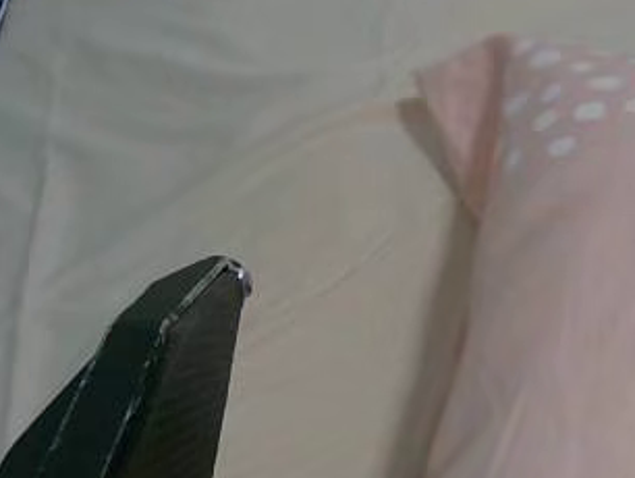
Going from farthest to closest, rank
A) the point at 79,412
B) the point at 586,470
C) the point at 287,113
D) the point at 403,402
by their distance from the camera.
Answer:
the point at 287,113
the point at 403,402
the point at 586,470
the point at 79,412

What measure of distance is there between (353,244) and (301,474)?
0.464 ft

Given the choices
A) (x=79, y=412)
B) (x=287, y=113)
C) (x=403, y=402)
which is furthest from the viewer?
(x=287, y=113)

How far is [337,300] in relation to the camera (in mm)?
499

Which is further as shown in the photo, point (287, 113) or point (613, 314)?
point (287, 113)

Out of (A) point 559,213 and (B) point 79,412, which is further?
(A) point 559,213

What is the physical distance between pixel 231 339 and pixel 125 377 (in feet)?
0.090

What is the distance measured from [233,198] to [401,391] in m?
0.194

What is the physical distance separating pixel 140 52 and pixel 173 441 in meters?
0.661

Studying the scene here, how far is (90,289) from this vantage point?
573 millimetres

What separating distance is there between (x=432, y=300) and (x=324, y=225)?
0.096m

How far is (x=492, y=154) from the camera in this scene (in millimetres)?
440

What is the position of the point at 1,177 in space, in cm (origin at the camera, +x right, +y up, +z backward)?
(-23.4, 4.7, -67.2)

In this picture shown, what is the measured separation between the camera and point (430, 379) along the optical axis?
1.470 feet

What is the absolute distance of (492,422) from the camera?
290mm

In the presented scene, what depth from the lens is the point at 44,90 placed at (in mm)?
723

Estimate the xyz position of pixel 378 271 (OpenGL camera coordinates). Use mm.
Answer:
(37, -19, -500)

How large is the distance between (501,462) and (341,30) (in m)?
0.460

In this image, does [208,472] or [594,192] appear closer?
[208,472]

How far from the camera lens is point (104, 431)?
0.256 ft

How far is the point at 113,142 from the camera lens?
655 millimetres

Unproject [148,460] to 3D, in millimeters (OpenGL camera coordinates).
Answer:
(-15, -20, -81)

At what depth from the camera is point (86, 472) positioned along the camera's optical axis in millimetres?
74
